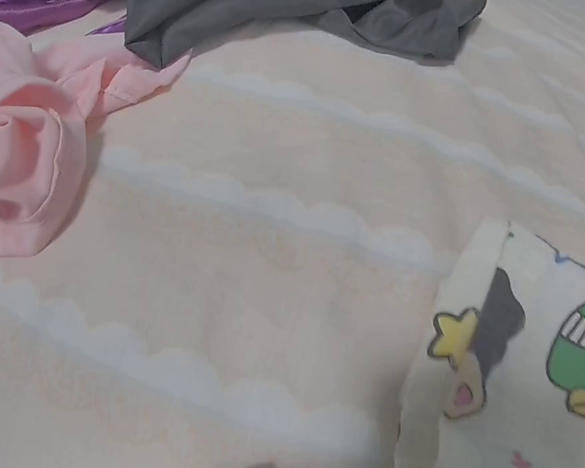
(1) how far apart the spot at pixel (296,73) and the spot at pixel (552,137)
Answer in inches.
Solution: 6.8
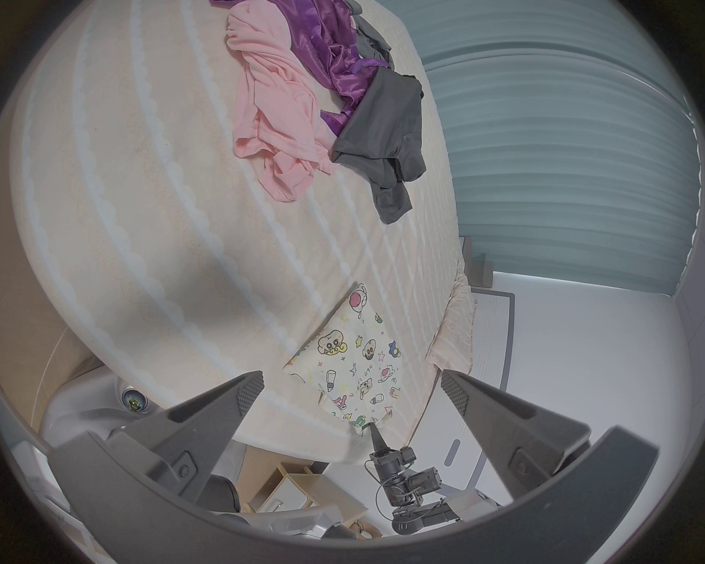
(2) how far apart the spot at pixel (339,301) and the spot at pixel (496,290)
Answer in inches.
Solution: 64.0
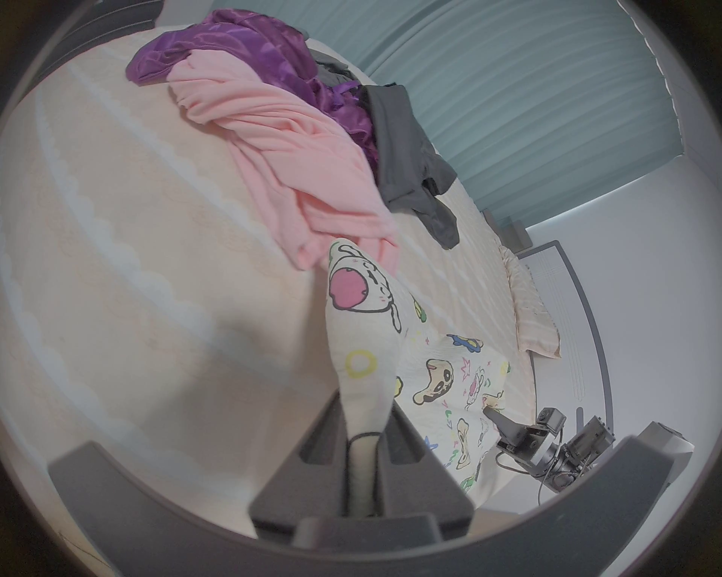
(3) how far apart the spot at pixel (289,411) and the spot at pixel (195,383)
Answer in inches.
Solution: 2.3
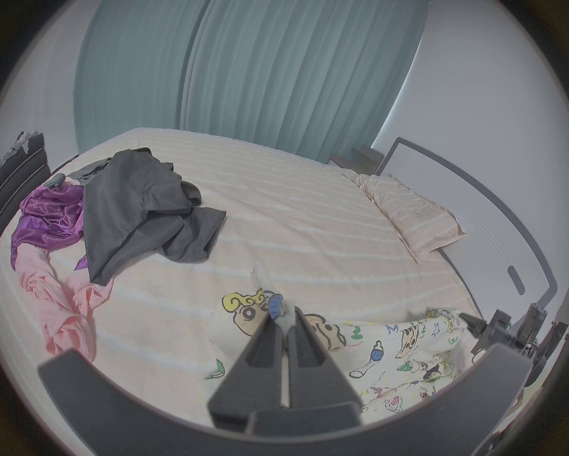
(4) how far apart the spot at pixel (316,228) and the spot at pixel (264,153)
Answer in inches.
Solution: 24.8
